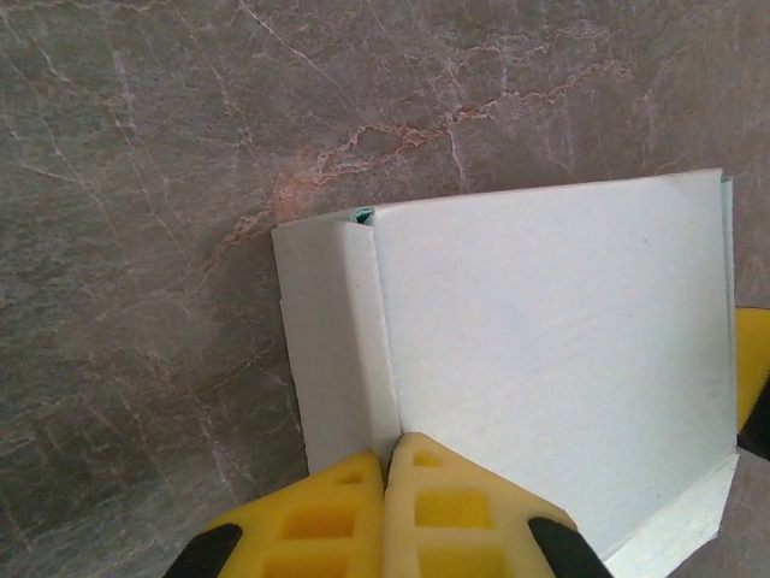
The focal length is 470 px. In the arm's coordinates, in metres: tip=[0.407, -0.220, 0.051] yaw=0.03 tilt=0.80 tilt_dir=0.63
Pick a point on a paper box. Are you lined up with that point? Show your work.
Paper box: pixel (544, 330)
Spot straight below the gripper: (321, 434)
Offset right in the picture ≈ 0.046 m
Offset up in the picture ≈ 0.024 m
Picture right, in the arm's axes = (cos(yaw), sin(yaw)) = (cos(0.03), sin(0.03)) = (1.000, 0.030)
Picture up, in the arm's axes = (-sin(yaw), cos(yaw)) = (-0.030, 1.000)
Move = offset right * picture right + offset up * picture up = 0.046 * (1.000, 0.030) + 0.024 * (-0.030, 1.000) = (0.045, 0.025) m
Target = tip + move = (0.407, -0.220) + (0.045, 0.025) = (0.452, -0.195) m
Length of the move = sqrt(0.045^2 + 0.025^2) = 0.051 m
Lined up (within 0.02 m)? 0.051 >= 0.02, so no
